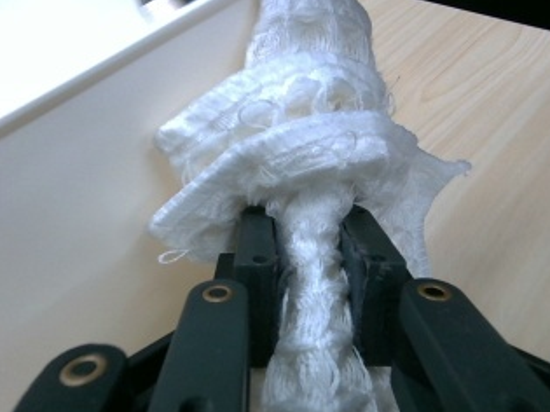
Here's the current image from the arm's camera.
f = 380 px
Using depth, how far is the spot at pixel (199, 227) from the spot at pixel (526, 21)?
380 millimeters

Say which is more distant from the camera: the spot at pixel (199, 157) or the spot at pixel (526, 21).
the spot at pixel (526, 21)

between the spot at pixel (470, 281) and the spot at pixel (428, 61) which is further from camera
the spot at pixel (428, 61)

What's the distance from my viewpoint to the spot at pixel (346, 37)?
102 millimeters

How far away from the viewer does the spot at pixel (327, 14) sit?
100 millimeters

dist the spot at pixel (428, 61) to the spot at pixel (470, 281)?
193 millimeters

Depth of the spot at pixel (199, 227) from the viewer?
103 millimeters

